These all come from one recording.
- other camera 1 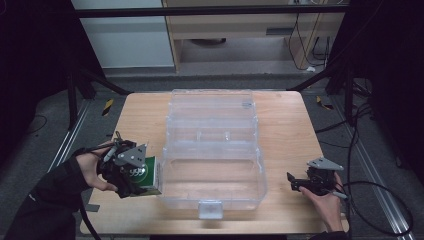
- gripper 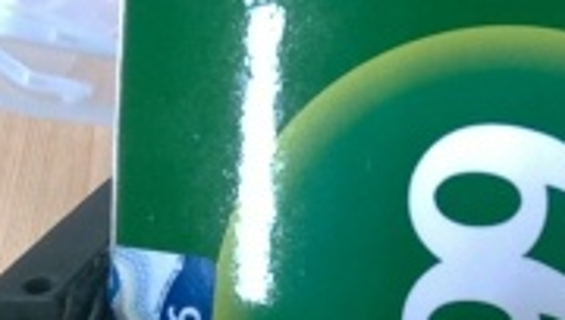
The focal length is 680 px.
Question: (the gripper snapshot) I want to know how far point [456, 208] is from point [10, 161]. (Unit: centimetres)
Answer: 28 cm.

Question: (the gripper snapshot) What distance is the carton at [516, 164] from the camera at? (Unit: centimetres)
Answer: 7 cm.

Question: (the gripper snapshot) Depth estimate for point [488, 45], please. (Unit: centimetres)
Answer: 7 cm.

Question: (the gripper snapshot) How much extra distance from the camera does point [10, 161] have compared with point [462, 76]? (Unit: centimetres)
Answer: 25 cm.

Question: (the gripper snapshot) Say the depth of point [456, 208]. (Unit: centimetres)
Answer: 7 cm.

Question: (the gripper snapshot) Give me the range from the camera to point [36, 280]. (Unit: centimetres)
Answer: 7 cm.

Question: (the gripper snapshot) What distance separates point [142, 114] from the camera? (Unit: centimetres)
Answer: 7 cm.

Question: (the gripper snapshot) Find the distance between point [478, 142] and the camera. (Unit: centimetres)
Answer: 7 cm.

